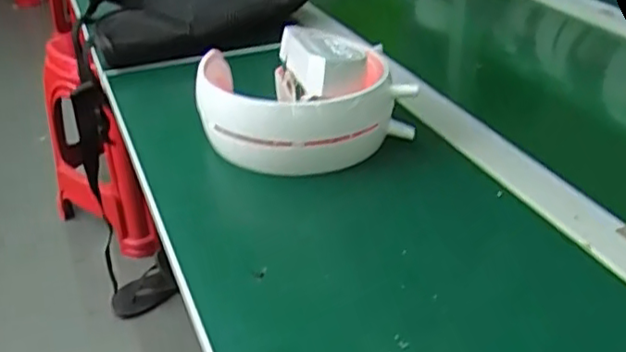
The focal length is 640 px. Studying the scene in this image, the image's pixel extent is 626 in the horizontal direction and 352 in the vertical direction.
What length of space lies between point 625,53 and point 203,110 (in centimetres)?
65.1

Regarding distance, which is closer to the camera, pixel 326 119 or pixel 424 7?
pixel 326 119

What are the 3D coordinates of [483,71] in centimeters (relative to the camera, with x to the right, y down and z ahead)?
(29.8, -18.2, 111.6)

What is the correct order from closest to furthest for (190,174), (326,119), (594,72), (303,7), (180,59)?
(326,119)
(190,174)
(180,59)
(303,7)
(594,72)

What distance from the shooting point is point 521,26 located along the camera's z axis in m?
1.061

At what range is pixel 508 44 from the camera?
1.136 metres

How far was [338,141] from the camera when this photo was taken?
0.488 meters

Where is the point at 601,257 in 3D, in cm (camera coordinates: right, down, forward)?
(19.0, 5.3, 42.0)

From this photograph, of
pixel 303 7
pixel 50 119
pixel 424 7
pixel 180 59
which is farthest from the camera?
pixel 50 119

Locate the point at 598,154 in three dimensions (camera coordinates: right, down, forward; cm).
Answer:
(44.5, -3.4, 99.6)

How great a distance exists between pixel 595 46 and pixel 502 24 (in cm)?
23.0

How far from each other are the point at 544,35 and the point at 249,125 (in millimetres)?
742

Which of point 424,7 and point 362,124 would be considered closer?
point 362,124

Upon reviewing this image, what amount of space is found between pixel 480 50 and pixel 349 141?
2.367ft

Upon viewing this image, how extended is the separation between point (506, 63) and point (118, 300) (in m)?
0.897

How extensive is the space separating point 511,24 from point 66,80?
89.3cm

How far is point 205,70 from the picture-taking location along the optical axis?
52.5cm

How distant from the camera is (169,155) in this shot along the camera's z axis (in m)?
0.631

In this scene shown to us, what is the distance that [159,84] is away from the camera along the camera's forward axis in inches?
27.41

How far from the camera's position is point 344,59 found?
1.636 feet

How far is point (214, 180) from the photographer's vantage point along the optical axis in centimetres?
57.1

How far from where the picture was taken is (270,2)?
3.052 ft

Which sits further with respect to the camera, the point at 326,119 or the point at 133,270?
the point at 133,270
